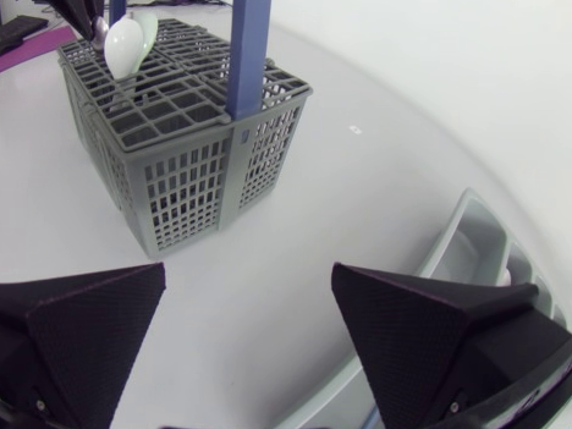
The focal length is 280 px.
Operator: The spot at pixel (185, 380): less than 2.8 in from camera? True or false?
Robot: False.
Operator: how about the spot at pixel (210, 407), is it farther than 10 in from the camera
True or false?
Robot: False.
Operator: How far back from the spot at pixel (193, 158) is the spot at pixel (253, 259) along the optical axis? No need to be exact.
Robot: 3 in.
Operator: Need depth of the spot at pixel (150, 353) from the camera. No need to be exact.
Robot: 6 in.
